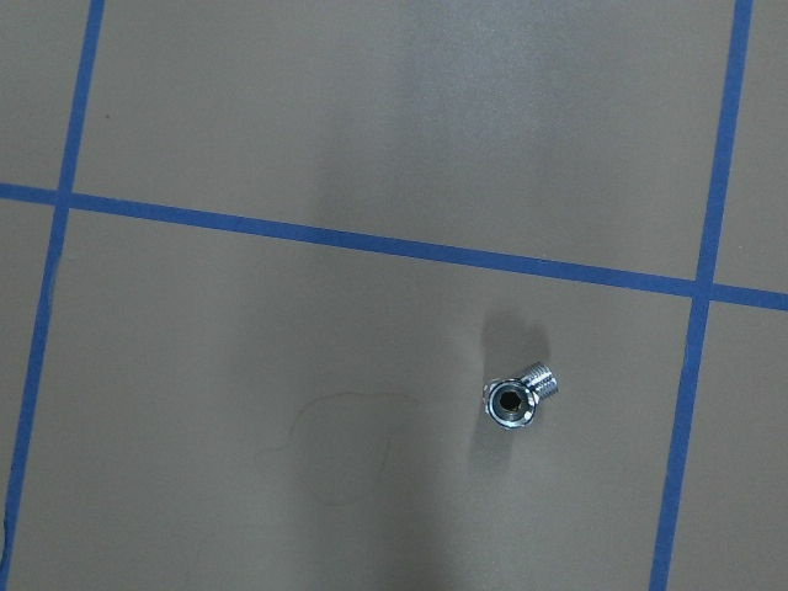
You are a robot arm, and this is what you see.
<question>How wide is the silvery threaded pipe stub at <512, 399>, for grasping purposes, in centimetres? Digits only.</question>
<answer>2.3</answer>
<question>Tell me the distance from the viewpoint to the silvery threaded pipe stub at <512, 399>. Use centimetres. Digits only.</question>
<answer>29.8</answer>
